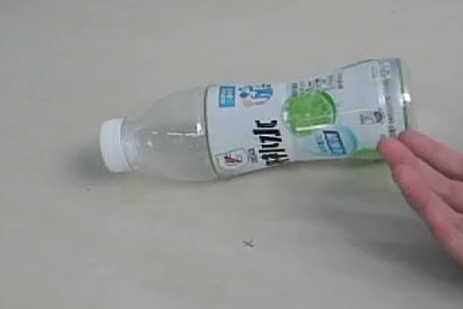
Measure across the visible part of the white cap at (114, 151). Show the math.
Real size ≈ 4.1 cm
Opposite edges: (109, 119), (118, 172)
Apparent size = √((118 − 109)² + (172 − 119)²) = 54 px
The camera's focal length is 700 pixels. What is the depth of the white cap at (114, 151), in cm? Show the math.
Distance from the camera = focal length × real size / apparent size = 700 × 4.1 / 54 = 53.1 cm
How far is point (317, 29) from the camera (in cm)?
67.3
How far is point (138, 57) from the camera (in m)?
0.70
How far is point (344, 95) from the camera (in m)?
0.47
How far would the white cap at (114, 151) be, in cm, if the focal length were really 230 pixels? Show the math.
Distance from the camera = focal length × real size / apparent size = 230 × 4.1 / 54 = 17.5 cm
